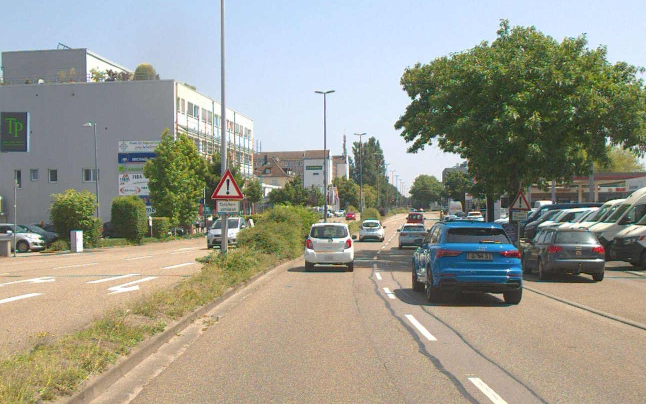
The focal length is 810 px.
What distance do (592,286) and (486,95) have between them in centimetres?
1021

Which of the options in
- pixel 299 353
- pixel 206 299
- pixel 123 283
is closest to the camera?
pixel 299 353

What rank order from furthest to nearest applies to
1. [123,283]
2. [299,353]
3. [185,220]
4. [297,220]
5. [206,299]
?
1. [185,220]
2. [297,220]
3. [123,283]
4. [206,299]
5. [299,353]

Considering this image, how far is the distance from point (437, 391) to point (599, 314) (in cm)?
787

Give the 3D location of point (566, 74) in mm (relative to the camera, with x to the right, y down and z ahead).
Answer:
(7952, -3957, 26667)

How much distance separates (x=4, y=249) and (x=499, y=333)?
2884 centimetres

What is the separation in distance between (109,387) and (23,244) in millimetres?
36350

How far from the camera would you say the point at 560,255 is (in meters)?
22.4

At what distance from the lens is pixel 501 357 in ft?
31.5

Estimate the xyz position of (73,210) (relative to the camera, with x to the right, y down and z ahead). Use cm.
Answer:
(-1318, 40, 4233)

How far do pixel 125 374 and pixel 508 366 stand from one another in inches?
164

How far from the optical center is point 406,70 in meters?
37.8

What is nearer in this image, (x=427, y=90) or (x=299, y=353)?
(x=299, y=353)

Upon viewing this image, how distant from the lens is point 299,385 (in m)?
7.66

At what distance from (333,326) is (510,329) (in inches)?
104

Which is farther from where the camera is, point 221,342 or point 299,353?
point 221,342

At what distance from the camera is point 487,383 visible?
7.94m

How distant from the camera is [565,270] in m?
22.6

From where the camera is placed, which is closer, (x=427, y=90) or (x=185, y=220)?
(x=427, y=90)

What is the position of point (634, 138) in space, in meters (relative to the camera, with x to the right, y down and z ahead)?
(10.35, -2.00, 27.07)

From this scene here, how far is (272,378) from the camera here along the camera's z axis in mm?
8074

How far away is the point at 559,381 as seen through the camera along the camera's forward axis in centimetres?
802

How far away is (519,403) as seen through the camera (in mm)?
6938
